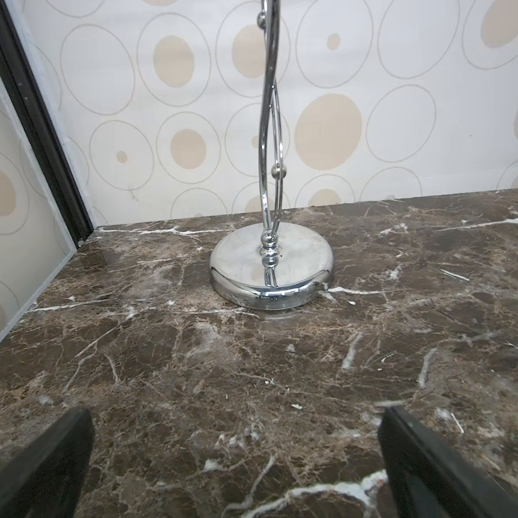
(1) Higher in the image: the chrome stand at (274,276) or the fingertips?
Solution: the chrome stand at (274,276)
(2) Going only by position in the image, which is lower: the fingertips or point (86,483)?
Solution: point (86,483)
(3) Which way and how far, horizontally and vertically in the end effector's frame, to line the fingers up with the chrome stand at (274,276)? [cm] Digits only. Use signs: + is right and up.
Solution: 4.1, -6.5
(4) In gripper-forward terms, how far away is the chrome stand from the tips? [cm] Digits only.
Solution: 19.9
